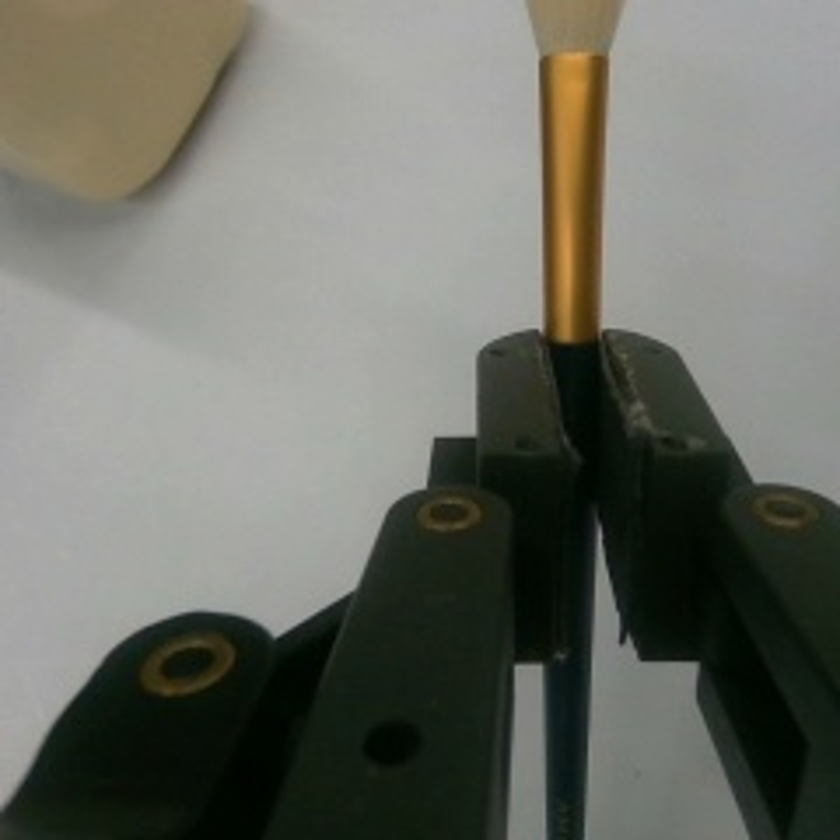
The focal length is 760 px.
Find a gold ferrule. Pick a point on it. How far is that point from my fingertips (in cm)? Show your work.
Where the fingertips would meet: at (577, 464), depth ≈ 11.2 cm
Gold ferrule: at (572, 75), depth ≈ 8.0 cm
Forward = object depth - fingertip depth = 8.0 - 11.2 = -3.2 cm
Right of the fingertips ≈ -0.3 cm
Down from the fingertips ≈ -4.3 cm
Distance = √(forward² + right² + down²) = √((-3.2)² + (-0.3)² + (-4.3)²) = 5.4 cm
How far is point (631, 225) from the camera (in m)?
0.186
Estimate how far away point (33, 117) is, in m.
0.185
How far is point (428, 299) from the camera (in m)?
0.194
